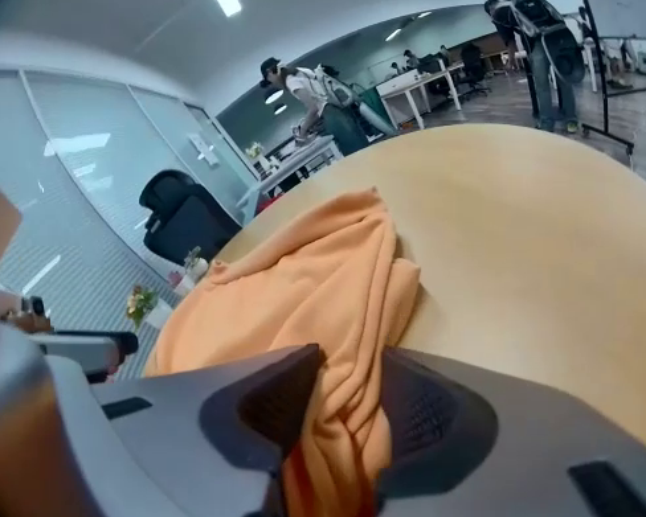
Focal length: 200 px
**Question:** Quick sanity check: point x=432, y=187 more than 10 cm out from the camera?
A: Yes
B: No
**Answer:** A

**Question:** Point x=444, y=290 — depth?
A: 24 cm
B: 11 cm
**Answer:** B

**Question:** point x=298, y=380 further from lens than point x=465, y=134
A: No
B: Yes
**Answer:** A

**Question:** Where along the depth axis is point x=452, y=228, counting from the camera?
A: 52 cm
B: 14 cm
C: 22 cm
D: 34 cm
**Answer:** B

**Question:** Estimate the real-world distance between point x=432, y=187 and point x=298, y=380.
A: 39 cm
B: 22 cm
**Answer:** B

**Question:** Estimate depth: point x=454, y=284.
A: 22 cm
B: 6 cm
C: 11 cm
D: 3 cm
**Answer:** C

